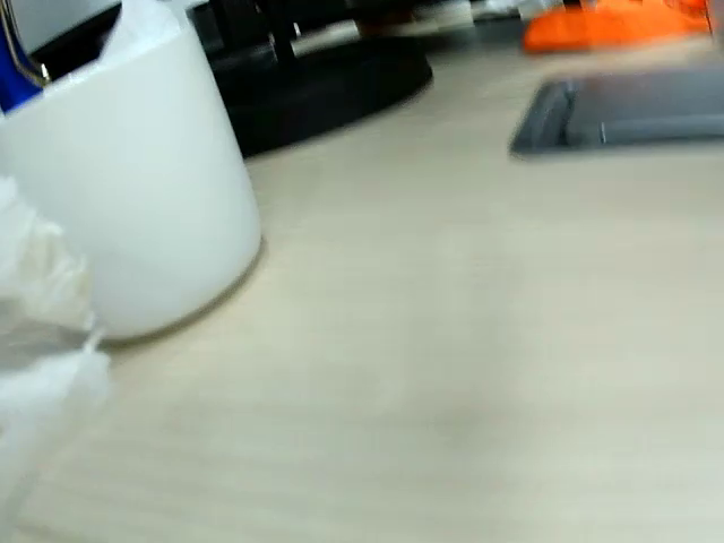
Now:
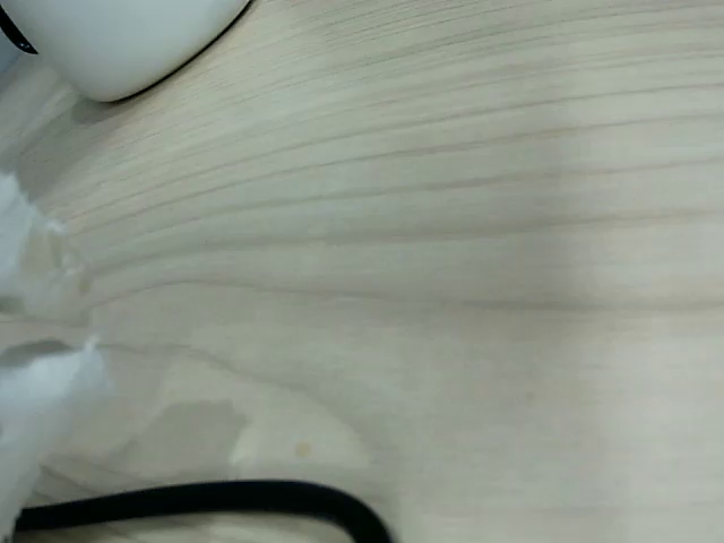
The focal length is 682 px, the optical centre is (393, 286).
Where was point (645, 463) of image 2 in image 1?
out of view
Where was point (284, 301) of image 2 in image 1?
out of view
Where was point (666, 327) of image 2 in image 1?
out of view
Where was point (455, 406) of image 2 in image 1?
out of view
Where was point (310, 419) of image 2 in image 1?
out of view
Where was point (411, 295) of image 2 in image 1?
out of view
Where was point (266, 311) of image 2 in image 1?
out of view
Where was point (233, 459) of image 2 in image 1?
out of view
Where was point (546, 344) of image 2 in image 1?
out of view
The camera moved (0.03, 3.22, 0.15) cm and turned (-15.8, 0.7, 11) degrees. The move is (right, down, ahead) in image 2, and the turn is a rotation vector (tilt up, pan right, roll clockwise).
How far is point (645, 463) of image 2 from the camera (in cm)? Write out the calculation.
Match in image 1: out of view, so can't triangulate
Estimated depth ≈ 7.0 cm
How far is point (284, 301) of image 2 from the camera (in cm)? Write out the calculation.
Match in image 1: out of view, so can't triangulate
Estimated depth ≈ 11.6 cm
